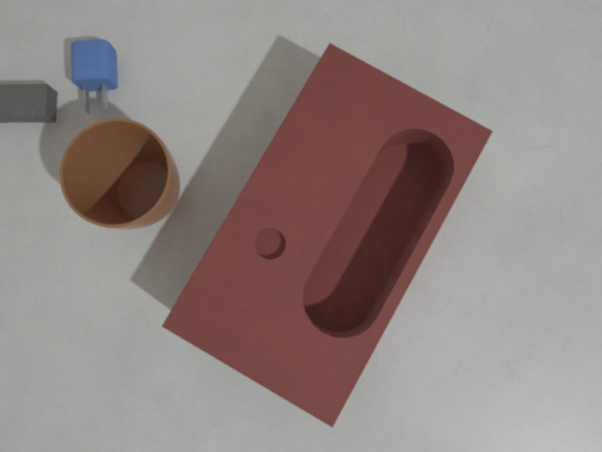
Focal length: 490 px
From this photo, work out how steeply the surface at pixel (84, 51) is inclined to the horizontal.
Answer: 0°
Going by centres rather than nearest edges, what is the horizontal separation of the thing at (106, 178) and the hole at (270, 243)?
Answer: 4 inches
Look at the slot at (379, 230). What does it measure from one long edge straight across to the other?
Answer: 2 inches
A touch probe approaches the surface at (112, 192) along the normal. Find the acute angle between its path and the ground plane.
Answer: 19°
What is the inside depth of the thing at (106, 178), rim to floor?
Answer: 2 inches
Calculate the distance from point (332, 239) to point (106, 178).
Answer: 6 inches
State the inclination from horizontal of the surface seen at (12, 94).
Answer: 0°
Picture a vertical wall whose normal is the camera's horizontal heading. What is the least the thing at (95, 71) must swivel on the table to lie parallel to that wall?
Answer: 85°
